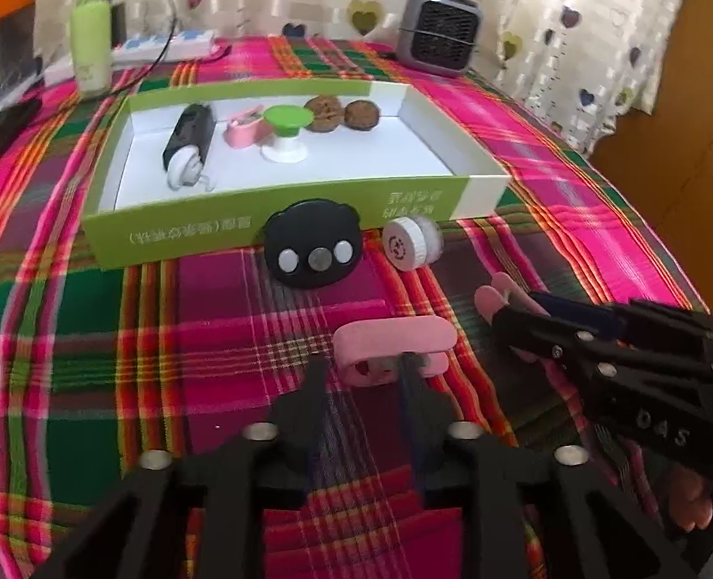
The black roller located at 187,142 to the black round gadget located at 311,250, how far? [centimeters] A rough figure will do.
11 cm.
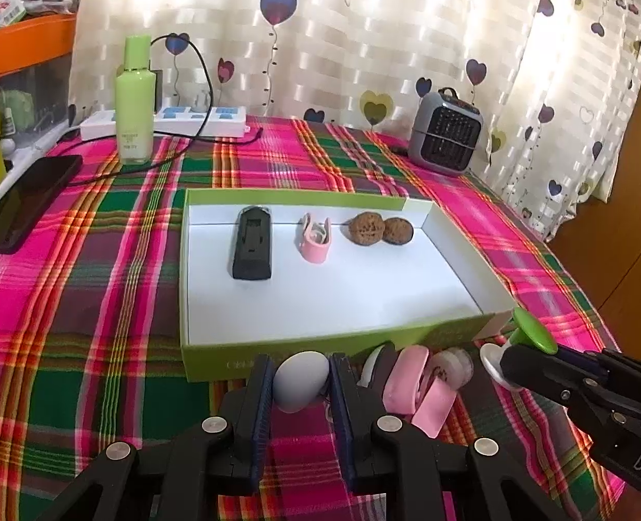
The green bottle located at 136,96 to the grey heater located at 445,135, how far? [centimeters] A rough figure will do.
44 cm.
